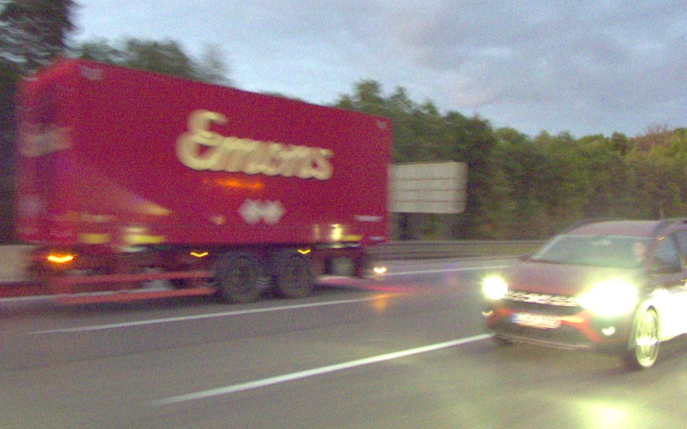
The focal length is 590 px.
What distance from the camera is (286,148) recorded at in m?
11.6

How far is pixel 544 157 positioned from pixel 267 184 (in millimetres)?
75049

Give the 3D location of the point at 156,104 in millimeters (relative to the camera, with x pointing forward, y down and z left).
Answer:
(9646, -1774, 3139)

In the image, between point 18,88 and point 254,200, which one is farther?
point 254,200

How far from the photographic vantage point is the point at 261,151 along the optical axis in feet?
36.8

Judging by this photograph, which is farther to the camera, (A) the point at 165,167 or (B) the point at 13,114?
(A) the point at 165,167

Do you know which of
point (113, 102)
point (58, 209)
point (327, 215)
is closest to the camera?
point (113, 102)

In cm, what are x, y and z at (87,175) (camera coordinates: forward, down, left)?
(957, -64, 433)

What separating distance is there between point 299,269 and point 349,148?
2.83 metres

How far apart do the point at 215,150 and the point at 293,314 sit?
3207 millimetres

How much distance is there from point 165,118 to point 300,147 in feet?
9.94

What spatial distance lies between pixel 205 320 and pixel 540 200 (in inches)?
2954

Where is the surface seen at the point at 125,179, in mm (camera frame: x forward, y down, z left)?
(9269, -544, 3545)

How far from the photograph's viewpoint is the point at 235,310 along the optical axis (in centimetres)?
985

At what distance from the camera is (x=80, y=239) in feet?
32.0

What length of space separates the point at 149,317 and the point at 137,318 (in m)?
0.27

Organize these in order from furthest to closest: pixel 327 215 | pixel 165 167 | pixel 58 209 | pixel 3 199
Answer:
pixel 327 215 > pixel 58 209 > pixel 165 167 > pixel 3 199

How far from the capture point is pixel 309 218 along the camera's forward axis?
12064 mm

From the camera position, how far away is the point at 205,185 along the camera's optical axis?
33.9 feet

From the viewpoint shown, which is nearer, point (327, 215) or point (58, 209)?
point (58, 209)

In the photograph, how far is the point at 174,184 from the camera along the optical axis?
9.89 meters

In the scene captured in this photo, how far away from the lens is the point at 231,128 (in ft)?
35.2

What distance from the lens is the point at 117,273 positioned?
30.2 ft
